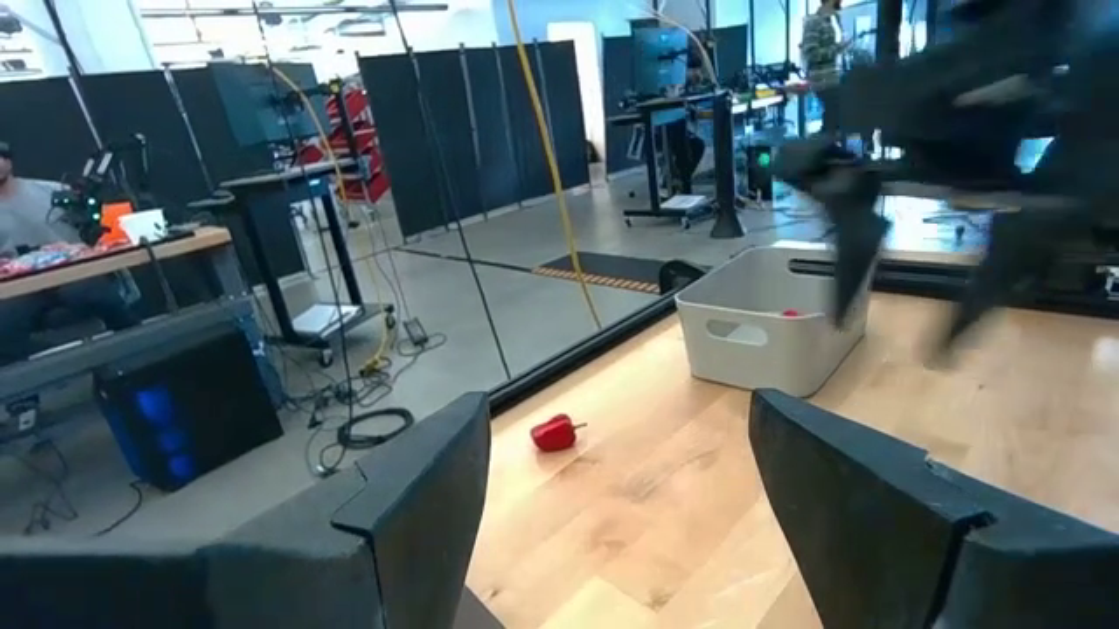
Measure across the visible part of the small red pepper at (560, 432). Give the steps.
Actual span ≈ 3.9 cm
Endpoints: (537, 444), (577, 424)
Apparent span = sqrt((577 - 537)^2 + (444 - 424)^2) = 45 px
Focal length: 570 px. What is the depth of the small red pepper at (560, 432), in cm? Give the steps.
Depth = focal length * actual span / apparent span = 570 * 3.9 / 45 = 49.4 cm
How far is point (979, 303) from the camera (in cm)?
26.4
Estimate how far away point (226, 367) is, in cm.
243.3
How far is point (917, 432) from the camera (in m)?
0.43
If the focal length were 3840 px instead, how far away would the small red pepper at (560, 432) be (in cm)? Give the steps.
Depth = focal length * actual span / apparent span = 3840 * 3.9 / 45 = 332.8 cm
